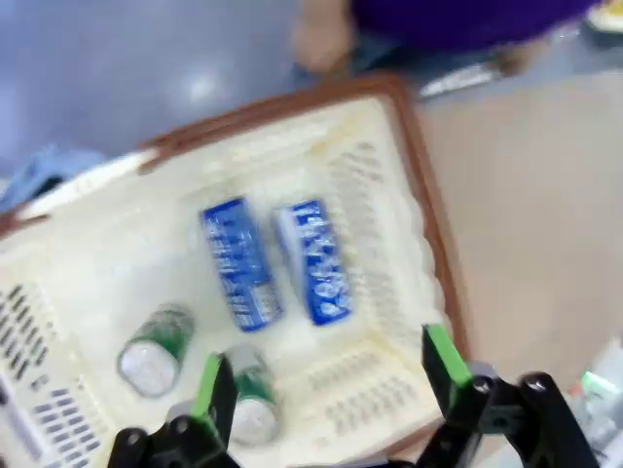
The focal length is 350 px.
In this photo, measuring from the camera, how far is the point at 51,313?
314 mm

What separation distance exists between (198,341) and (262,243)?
134 mm

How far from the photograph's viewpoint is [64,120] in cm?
101.6

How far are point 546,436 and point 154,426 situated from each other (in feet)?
1.41

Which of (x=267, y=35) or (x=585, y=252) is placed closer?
(x=585, y=252)

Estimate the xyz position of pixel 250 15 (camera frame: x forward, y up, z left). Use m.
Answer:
(1.147, 0.929, 0.266)

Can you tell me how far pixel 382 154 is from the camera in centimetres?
22.3

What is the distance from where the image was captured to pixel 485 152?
0.45 meters

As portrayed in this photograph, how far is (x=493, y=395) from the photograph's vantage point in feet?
0.29

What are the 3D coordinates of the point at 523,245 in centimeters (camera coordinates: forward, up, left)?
(48.2, 1.0, -31.8)

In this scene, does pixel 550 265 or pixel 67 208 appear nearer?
pixel 67 208

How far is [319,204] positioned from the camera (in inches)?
13.19

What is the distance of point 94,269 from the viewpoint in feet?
1.10

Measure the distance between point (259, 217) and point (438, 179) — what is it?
0.761ft

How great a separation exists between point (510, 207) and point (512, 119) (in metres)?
0.14

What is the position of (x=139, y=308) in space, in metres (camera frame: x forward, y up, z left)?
(0.353, -0.063, 0.199)

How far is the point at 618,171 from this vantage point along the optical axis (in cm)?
55.6

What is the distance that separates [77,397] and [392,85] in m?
0.42

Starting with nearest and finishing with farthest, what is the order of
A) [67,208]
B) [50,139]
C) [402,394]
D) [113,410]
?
[67,208]
[402,394]
[113,410]
[50,139]

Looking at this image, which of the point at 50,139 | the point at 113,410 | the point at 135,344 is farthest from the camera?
the point at 50,139

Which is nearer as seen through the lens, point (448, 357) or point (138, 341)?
point (448, 357)

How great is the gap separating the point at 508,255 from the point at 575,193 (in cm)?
21.5

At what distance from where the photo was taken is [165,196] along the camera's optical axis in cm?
31.4
